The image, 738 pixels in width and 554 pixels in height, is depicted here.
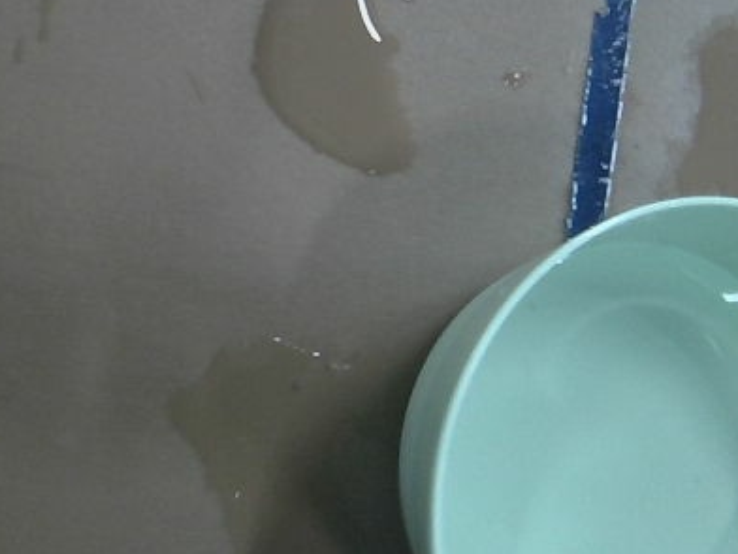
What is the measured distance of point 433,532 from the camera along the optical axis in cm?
16.1

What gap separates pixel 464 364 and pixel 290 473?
0.057 m

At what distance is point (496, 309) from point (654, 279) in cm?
6.2

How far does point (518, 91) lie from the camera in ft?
0.712

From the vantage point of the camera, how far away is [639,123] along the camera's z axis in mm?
228

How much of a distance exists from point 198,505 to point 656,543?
0.110 meters

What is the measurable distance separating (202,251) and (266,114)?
0.113ft

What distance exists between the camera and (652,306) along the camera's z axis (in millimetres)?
218

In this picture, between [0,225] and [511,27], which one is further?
[511,27]

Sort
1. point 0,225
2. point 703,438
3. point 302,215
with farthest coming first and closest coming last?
point 703,438 > point 302,215 > point 0,225

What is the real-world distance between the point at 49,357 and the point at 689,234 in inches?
5.42

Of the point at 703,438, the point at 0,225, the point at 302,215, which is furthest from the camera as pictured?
the point at 703,438

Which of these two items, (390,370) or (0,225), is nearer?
(0,225)

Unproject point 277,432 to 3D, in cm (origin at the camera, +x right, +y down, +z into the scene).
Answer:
(-2.1, 3.5, 19.8)

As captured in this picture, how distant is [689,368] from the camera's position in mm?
223

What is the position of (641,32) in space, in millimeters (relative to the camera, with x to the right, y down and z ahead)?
(69, -62, 229)

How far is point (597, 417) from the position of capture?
0.216m

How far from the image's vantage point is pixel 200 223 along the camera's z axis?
191mm

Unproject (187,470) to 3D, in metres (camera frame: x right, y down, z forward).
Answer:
(-0.040, 0.042, 0.191)

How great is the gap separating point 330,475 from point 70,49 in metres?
0.111

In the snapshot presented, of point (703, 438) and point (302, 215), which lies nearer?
point (302, 215)

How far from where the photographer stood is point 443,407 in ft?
0.546

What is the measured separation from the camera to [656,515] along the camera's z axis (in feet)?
0.726
